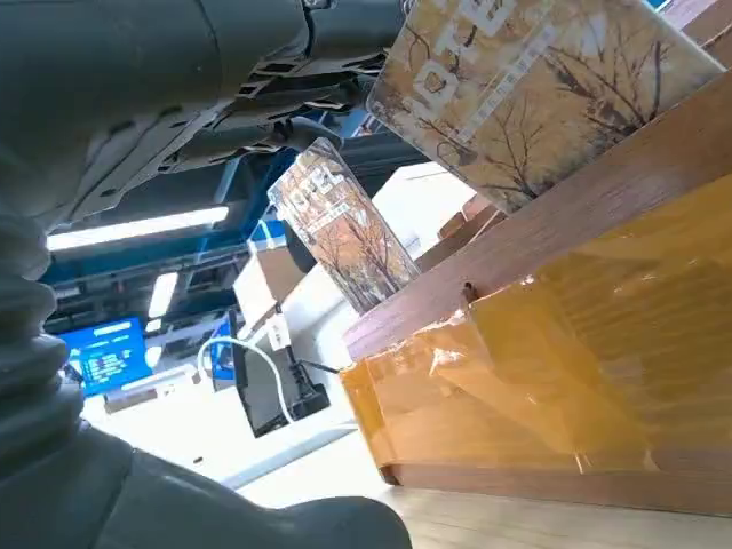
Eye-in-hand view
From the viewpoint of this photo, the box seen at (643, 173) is 3 inches away.
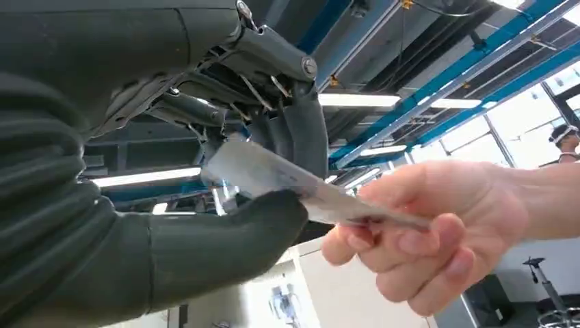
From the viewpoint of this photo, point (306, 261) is 17 inches away.
